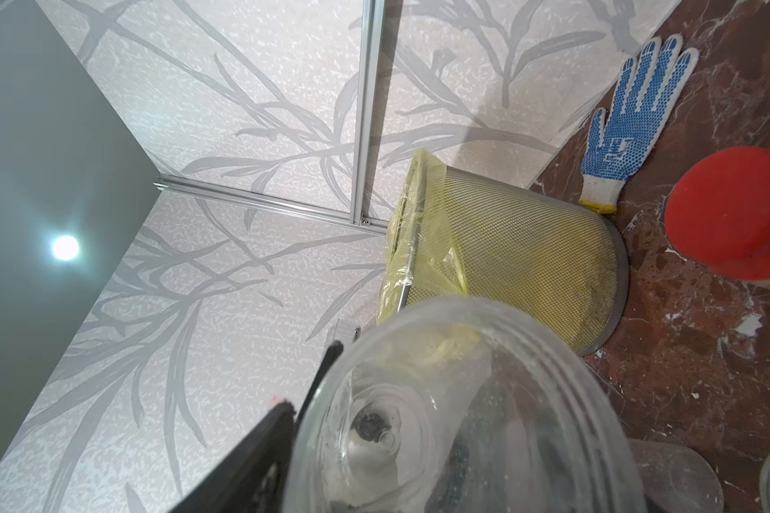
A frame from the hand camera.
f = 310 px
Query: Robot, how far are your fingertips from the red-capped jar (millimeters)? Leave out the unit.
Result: 204
